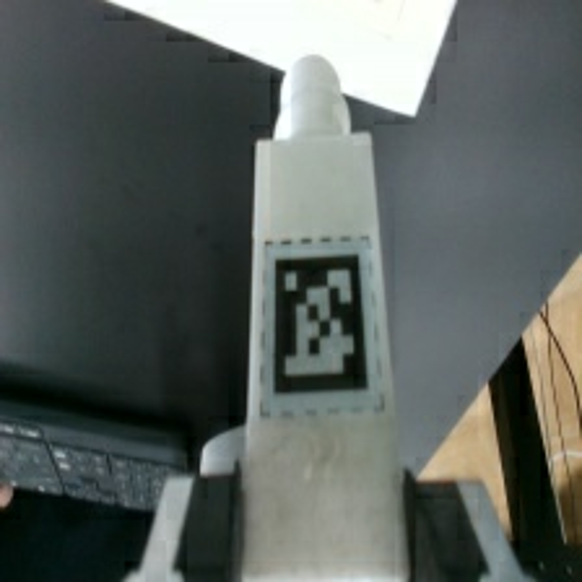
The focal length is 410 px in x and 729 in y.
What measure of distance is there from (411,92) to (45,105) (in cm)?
20.3

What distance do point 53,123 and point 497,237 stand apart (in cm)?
28.4

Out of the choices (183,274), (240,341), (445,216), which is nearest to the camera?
(445,216)

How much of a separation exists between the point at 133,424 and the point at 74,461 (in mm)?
61

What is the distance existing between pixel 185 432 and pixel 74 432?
0.323ft

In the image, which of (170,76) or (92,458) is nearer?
(170,76)

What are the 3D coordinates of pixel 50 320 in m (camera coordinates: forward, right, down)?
(0.334, -0.198, 0.016)

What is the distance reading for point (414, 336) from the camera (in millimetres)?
332

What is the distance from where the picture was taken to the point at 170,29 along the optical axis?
21.3 cm

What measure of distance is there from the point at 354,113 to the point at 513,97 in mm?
87

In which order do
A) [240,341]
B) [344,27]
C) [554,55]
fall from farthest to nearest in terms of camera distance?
[240,341], [554,55], [344,27]

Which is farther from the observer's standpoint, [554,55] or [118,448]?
[118,448]

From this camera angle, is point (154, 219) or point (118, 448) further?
point (118, 448)

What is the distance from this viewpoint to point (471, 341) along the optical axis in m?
0.335

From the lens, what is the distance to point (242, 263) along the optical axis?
29.8 cm

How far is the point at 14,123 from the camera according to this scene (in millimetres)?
242

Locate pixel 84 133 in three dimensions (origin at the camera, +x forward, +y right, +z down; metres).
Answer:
(0.246, -0.126, -0.051)

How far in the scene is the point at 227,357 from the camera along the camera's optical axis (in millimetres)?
354

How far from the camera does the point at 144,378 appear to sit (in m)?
0.371

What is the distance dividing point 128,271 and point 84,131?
0.245 ft

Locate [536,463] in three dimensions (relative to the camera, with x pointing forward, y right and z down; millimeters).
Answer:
(635, 372, 154)

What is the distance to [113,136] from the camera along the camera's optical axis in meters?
0.247

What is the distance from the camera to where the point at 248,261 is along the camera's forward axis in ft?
0.974
